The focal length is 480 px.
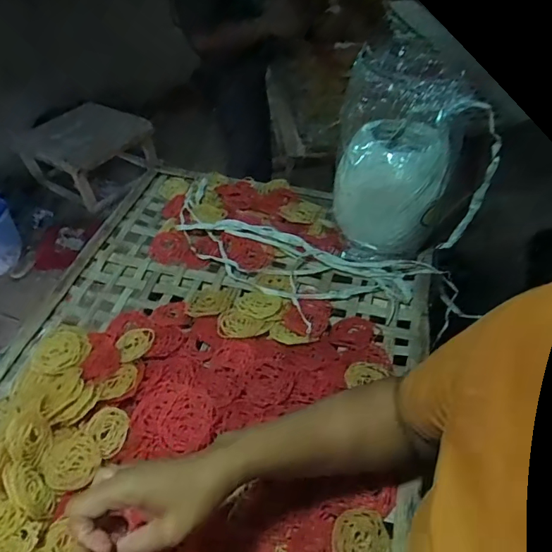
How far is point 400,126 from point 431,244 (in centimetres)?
20.1

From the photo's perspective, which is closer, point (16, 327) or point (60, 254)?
point (16, 327)

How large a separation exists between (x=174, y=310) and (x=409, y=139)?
0.438 metres

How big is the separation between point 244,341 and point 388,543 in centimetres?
30.2

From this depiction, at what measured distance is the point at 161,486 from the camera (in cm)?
37.1

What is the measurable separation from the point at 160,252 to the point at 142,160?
6.007 feet

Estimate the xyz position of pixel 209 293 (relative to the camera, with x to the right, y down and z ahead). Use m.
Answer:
(-0.106, 0.028, 0.775)

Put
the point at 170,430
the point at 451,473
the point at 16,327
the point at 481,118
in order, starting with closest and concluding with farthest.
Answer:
the point at 451,473
the point at 170,430
the point at 481,118
the point at 16,327

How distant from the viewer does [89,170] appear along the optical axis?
91.92 inches

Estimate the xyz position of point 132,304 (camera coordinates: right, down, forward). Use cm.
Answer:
(-23.0, 4.5, 78.1)

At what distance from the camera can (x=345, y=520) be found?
509mm

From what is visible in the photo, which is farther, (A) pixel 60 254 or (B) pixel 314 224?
(A) pixel 60 254

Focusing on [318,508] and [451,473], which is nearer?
[451,473]

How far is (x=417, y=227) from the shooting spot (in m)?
0.751

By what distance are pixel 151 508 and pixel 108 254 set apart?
0.576 m

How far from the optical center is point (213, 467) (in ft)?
1.278

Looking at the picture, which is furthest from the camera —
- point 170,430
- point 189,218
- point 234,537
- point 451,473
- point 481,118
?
point 189,218

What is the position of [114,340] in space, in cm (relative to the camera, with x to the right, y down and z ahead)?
(-23.7, 9.5, 71.3)

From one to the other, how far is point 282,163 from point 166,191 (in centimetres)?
134.7

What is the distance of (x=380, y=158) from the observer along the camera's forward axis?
69.4 cm

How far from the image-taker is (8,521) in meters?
0.522

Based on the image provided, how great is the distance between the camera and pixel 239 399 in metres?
0.615

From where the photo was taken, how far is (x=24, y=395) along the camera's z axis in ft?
2.185
